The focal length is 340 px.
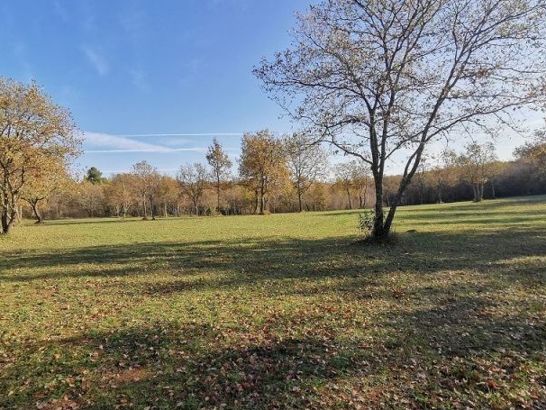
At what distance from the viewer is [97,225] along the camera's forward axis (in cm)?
4394

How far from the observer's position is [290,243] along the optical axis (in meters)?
20.2

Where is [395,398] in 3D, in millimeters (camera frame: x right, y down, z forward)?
(1746, 2791, 4746)

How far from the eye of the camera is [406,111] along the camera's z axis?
1680 cm

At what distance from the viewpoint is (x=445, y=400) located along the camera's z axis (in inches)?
185

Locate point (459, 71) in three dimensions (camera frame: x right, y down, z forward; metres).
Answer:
(8.44, -6.01, 16.23)

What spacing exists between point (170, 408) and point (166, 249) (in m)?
15.4

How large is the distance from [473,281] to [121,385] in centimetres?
1032

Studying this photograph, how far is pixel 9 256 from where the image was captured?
1698 centimetres

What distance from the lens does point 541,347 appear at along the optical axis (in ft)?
20.6

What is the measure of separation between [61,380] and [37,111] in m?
25.1

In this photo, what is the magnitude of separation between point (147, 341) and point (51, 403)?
7.13 feet

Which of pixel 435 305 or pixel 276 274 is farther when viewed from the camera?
pixel 276 274

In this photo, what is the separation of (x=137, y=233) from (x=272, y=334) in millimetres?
25095

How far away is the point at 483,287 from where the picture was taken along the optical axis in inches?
397

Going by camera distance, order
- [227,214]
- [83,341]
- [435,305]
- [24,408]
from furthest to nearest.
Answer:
[227,214] → [435,305] → [83,341] → [24,408]

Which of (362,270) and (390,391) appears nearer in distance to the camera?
(390,391)

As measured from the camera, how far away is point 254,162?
59.9 meters

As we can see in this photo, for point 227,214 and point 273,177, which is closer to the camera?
point 273,177

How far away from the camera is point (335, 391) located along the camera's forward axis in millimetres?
4918

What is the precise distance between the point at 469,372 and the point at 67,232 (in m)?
37.1

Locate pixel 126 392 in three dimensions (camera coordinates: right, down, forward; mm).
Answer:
(-2224, 2845, 4857)

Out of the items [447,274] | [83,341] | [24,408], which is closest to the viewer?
[24,408]
